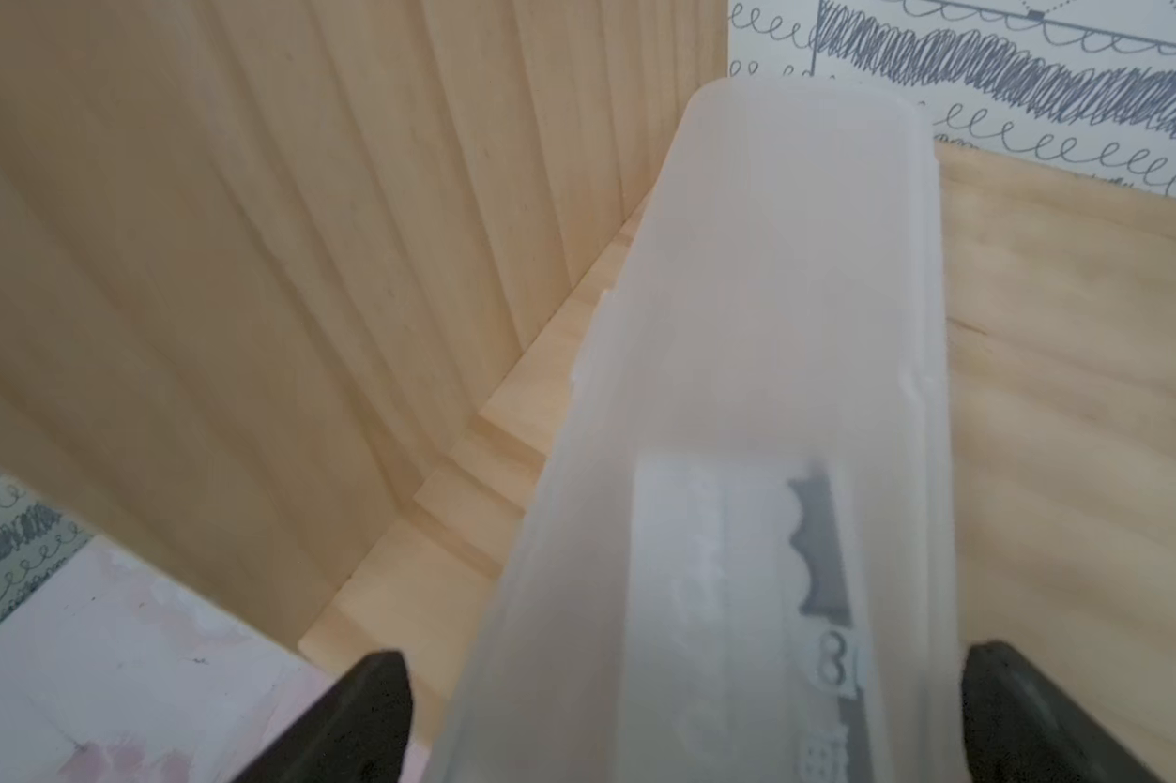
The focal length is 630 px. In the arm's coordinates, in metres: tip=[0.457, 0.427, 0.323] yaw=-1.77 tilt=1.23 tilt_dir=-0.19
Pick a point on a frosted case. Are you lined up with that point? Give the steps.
Frosted case: at (771, 315)
Spot straight below the gripper: (681, 678)
Gap right in the image ≈ 0.020 m
Gap up in the image ≈ 0.067 m
Image right, in the arm's axes = (cos(yaw), sin(yaw)) = (cos(-1.77), sin(-1.77)) = (-0.198, -0.980)
Image up, in the arm's axes = (-sin(yaw), cos(yaw)) = (0.980, -0.198)
Move = gap right × image right + gap up × image up = 0.020 × (-0.198, -0.980) + 0.067 × (0.980, -0.198) = (0.062, -0.033) m
Goal = tip + move = (0.457, 0.427) + (0.062, -0.033) = (0.519, 0.394) m
Distance to move = √(0.062² + (-0.033)²) = 0.070 m
Lined up (within 0.02 m)? 0.070 ≥ 0.02, so no
